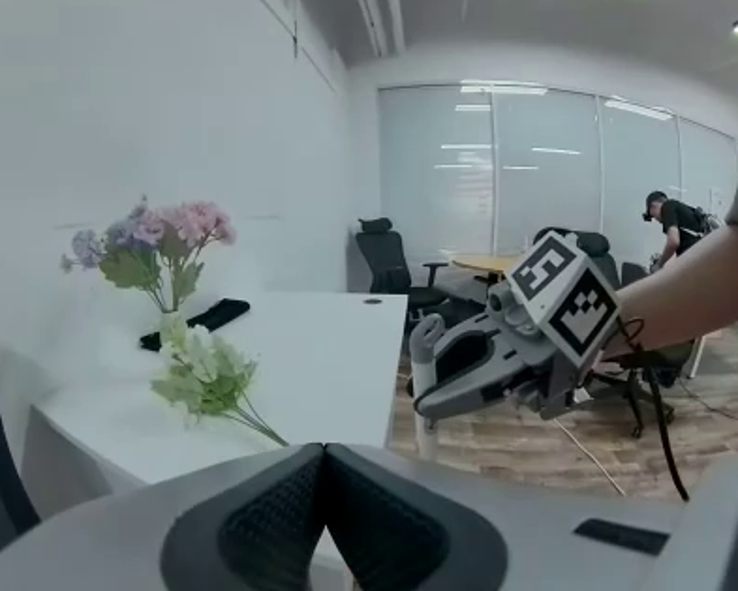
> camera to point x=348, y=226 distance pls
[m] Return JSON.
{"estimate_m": 2.529}
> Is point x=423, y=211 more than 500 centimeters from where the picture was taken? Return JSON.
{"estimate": false}
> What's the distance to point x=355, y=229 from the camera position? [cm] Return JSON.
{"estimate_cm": 266.6}
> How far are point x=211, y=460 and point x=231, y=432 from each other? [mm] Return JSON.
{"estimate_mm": 53}
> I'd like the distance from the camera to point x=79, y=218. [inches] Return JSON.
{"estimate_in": 14.9}
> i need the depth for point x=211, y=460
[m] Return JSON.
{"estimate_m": 0.265}
